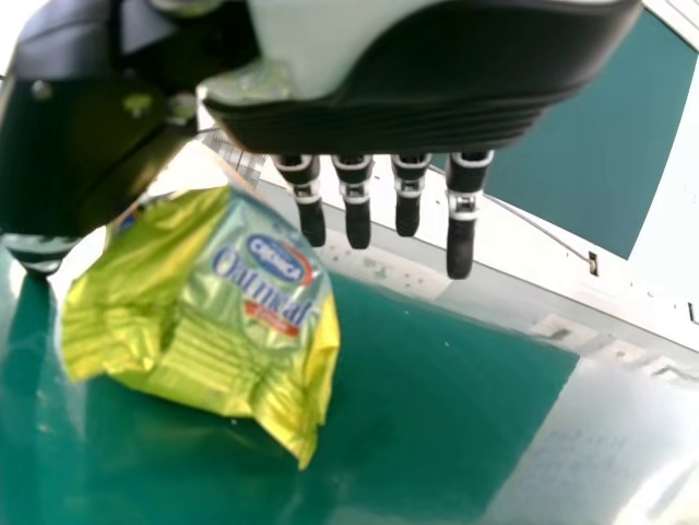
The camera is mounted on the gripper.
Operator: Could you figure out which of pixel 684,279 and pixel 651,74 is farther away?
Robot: Pixel 684,279
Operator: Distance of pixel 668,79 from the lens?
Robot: Roughly 0.625 m
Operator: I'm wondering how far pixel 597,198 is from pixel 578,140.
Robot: Roughly 0.113 m
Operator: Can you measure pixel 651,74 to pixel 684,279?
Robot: Roughly 0.438 m
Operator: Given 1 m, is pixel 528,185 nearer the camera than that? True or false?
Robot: True
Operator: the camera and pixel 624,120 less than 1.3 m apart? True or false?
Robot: True
